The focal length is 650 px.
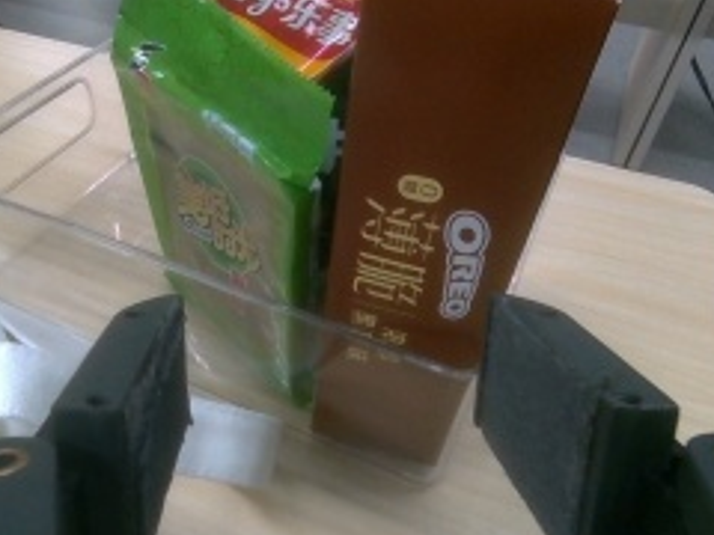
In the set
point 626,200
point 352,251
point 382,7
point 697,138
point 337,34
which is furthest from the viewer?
point 697,138

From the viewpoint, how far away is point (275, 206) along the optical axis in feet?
0.641

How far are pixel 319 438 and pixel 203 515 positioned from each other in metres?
0.057

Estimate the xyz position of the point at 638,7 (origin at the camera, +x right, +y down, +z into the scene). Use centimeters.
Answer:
(54.8, -51.3, 138.0)

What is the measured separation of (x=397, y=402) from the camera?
0.234 metres

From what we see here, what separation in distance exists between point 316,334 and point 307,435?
0.068 metres

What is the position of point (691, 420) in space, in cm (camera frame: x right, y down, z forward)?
(14.7, 6.9, 30.4)

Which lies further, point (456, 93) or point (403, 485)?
point (403, 485)

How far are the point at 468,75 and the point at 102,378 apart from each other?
4.46 inches

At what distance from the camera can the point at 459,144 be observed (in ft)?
0.542

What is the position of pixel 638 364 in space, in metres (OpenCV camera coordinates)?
(0.133, 0.047, 0.325)

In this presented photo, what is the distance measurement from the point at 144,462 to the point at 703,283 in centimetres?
36.6

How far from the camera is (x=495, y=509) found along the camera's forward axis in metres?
0.260

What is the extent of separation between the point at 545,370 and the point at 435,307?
0.117 metres

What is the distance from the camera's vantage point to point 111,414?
66 millimetres

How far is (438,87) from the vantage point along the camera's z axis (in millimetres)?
157

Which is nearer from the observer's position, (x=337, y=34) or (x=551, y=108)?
(x=551, y=108)

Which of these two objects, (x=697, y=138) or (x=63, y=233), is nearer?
(x=63, y=233)

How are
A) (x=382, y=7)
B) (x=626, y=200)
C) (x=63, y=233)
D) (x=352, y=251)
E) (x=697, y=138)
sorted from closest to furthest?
(x=382, y=7), (x=352, y=251), (x=63, y=233), (x=626, y=200), (x=697, y=138)

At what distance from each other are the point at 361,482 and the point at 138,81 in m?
0.177

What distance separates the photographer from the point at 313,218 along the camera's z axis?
0.644ft

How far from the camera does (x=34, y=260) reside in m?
0.281

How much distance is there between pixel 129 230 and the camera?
0.362m
